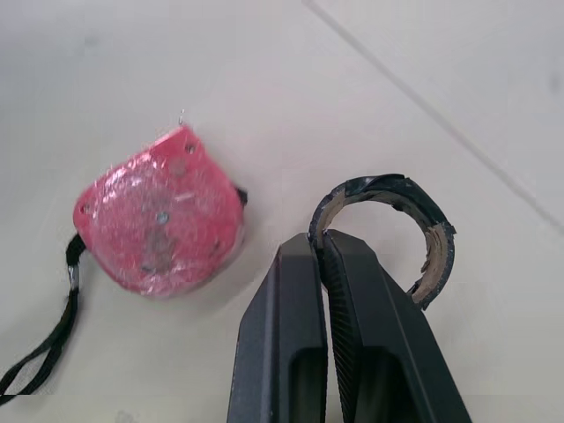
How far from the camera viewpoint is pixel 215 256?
0.13m

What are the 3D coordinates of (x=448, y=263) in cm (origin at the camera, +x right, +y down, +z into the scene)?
(4.4, 1.4, 9.0)

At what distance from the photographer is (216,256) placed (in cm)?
12.6

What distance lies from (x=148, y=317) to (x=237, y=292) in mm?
35

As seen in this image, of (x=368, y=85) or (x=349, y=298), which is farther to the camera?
(x=368, y=85)

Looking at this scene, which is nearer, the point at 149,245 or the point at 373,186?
the point at 373,186

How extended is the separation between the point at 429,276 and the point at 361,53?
13.6cm

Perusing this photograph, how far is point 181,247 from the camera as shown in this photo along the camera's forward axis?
127mm

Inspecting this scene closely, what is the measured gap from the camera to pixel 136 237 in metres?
0.13

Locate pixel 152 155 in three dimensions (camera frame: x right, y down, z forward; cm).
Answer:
(-5.2, -2.2, 13.7)

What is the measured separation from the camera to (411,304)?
6.7 centimetres

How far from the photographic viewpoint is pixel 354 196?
9.5cm

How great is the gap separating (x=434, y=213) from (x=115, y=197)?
0.11 metres

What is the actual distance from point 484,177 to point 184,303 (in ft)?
0.47

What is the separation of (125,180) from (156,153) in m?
0.02

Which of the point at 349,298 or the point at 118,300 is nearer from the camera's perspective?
the point at 349,298

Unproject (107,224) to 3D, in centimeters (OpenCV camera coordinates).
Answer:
(-6.5, 0.5, 12.8)

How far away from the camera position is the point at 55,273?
0.13m

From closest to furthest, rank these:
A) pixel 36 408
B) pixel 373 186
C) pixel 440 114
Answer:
1. pixel 373 186
2. pixel 36 408
3. pixel 440 114

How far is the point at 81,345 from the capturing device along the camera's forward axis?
0.12 metres

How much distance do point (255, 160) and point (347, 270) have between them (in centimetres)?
9.2

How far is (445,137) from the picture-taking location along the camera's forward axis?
166 millimetres

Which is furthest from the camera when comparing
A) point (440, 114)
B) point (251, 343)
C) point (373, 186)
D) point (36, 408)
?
point (440, 114)
